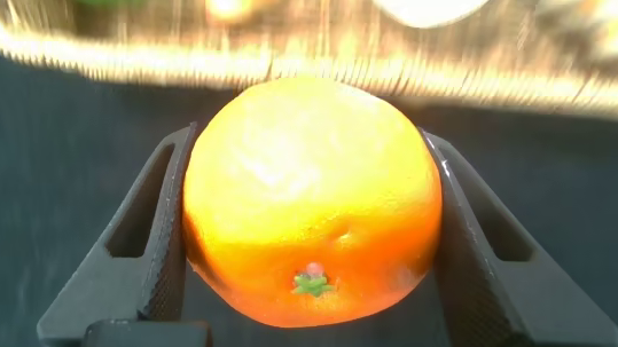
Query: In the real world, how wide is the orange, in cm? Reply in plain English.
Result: The estimated width of the orange is 6.9 centimeters.
